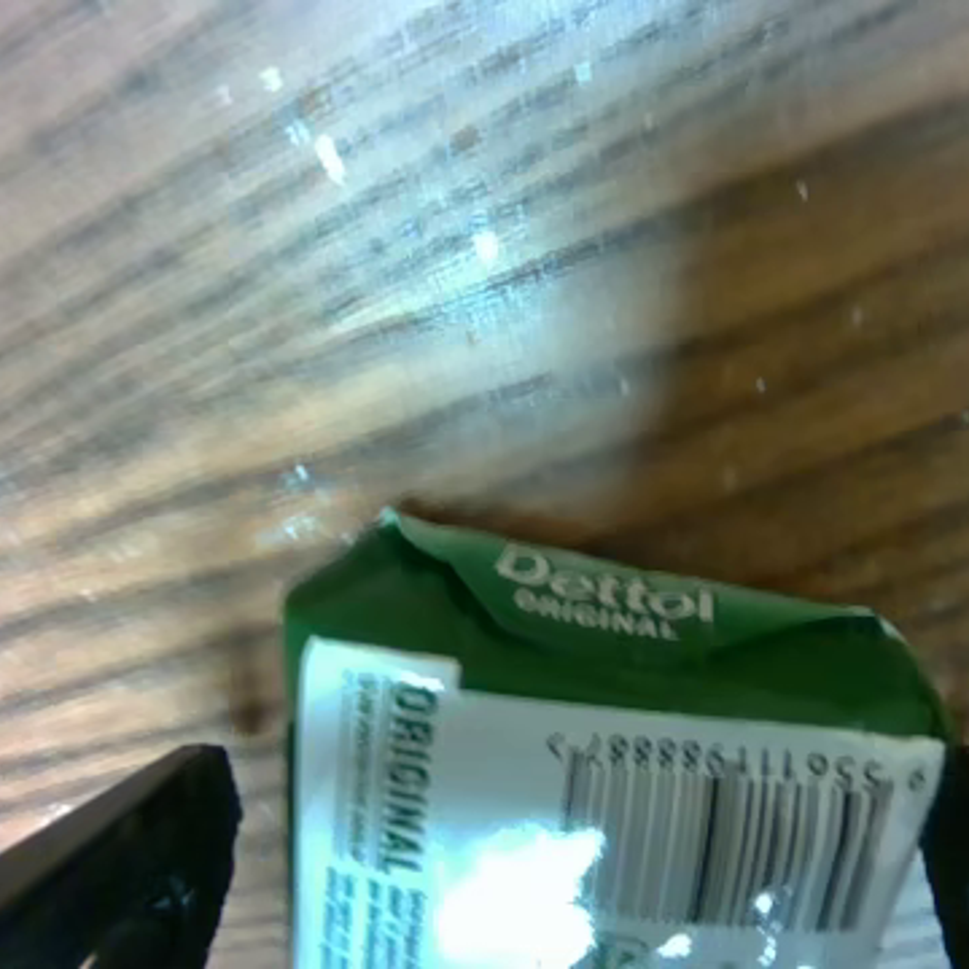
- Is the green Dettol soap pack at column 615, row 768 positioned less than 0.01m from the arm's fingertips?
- No.
